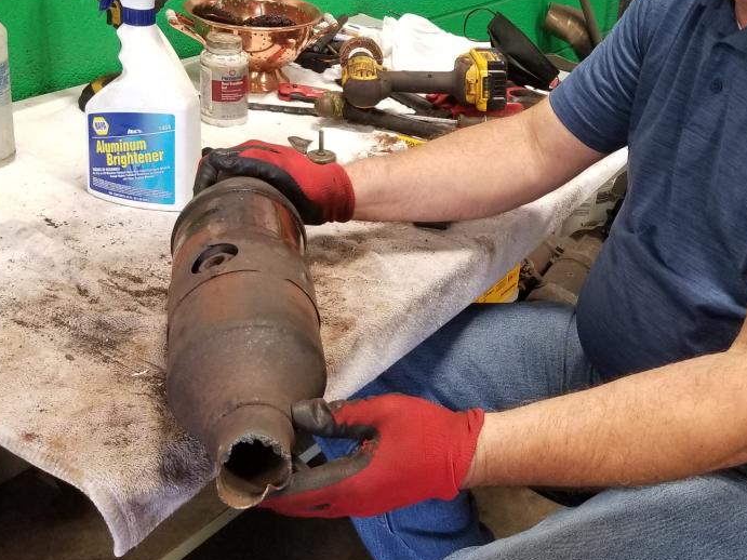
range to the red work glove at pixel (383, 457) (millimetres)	1101
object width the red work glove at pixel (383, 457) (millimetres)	91
